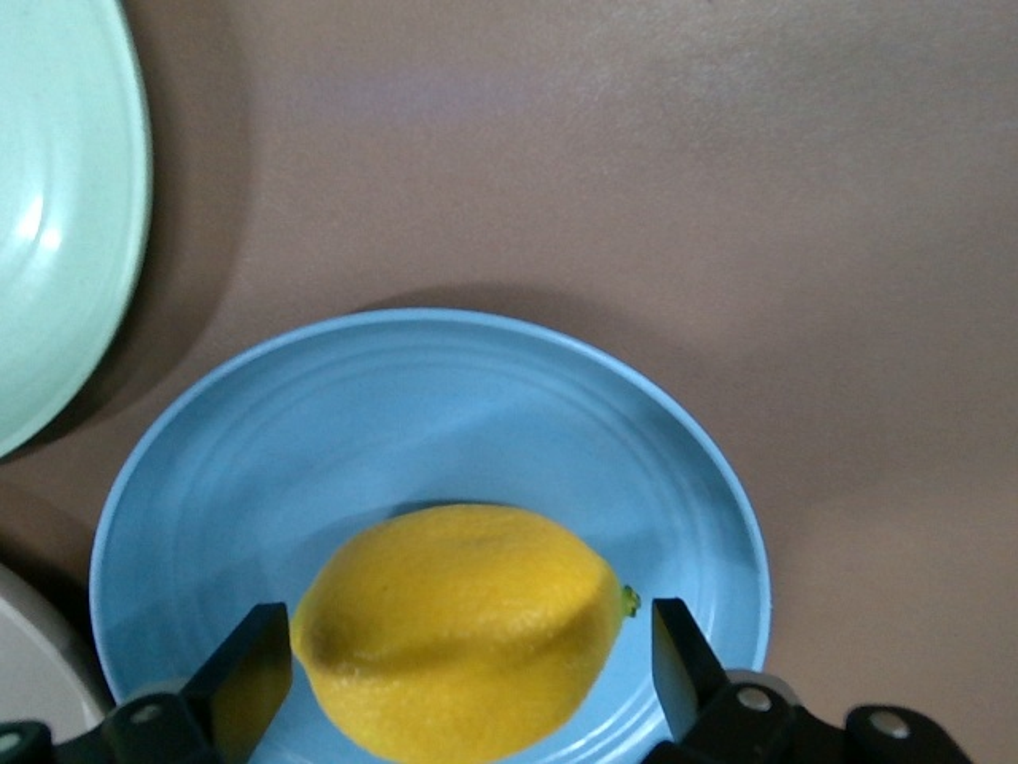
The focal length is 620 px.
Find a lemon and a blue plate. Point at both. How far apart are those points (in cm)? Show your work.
Lemon: pixel (463, 629), depth ≈ 13.9 cm
Blue plate: pixel (428, 416), depth ≈ 17.7 cm
Difference across the image ≈ 4.8 cm
Depth difference = 17.7 − 13.9 = 3.8 cm
Total distance = √(difference across the image² + depth difference²) = √(4.8² + 3.8²) = 6.1 cm
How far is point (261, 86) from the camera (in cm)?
15.9
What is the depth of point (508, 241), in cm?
17.0
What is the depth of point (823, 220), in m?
0.169
